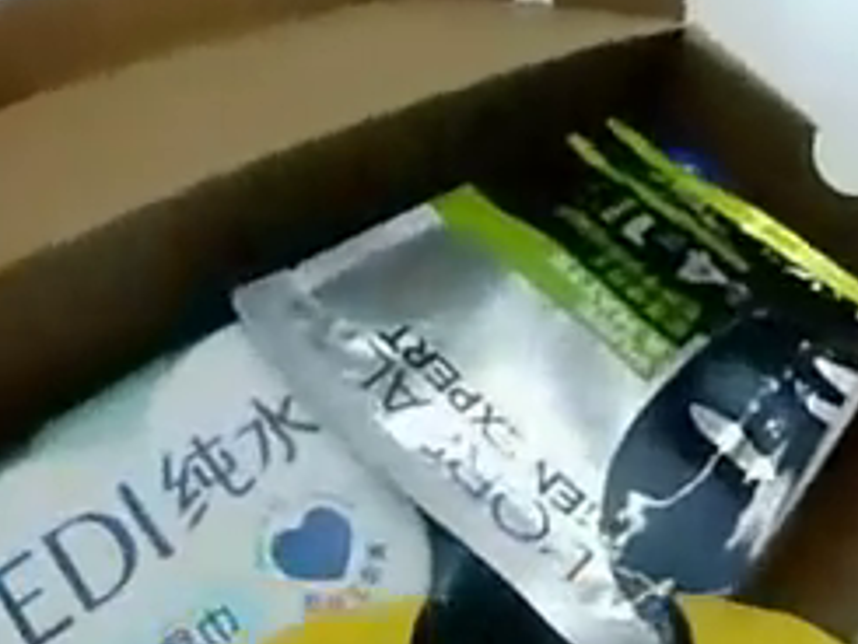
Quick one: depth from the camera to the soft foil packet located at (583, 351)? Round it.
17 centimeters or so.

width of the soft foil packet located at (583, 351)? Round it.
12 centimeters wide.

